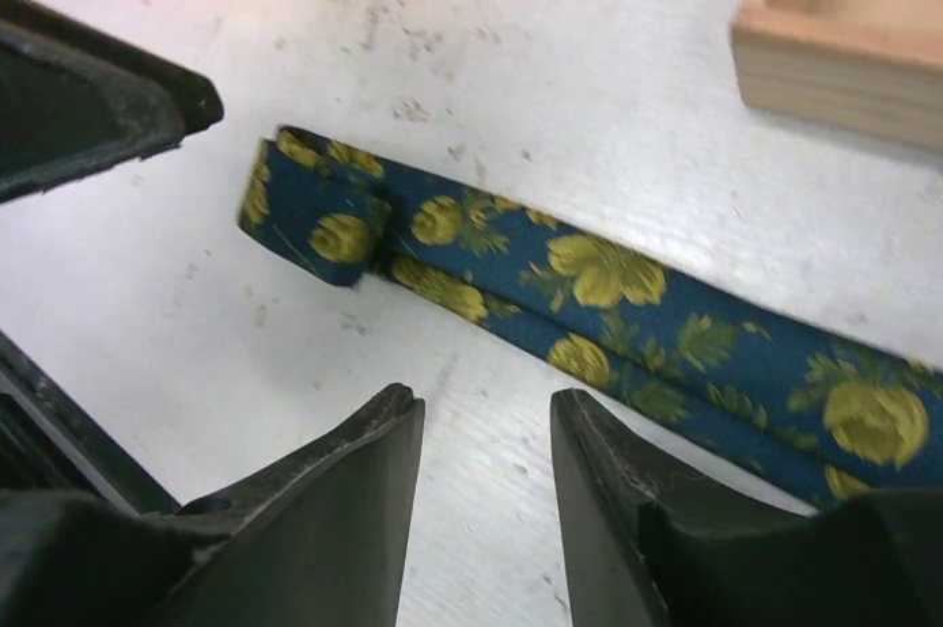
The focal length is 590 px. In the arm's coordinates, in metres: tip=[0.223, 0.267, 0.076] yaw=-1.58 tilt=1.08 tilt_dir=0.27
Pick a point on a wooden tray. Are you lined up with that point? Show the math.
Wooden tray: pixel (938, 73)
Where the gripper would land if it went straight down: (579, 400)
Gap right in the picture ≈ 0.105 m
Gap up in the picture ≈ 0.076 m
Picture right, in the arm's axes = (cos(yaw), sin(yaw)) = (cos(-1.58), sin(-1.58)) = (-0.009, -1.000)
Picture up, in the arm's axes = (-sin(yaw), cos(yaw)) = (1.000, -0.009)
Move = gap right × picture right + gap up × picture up = 0.105 × (-0.009, -1.000) + 0.076 × (1.000, -0.009) = (0.075, -0.106) m
Goal = tip + move = (0.223, 0.267) + (0.075, -0.106) = (0.298, 0.161) m
Length of the move = √(0.075² + (-0.106)²) = 0.130 m
Lined up (within 0.02 m)? 0.130 ≥ 0.02, so no
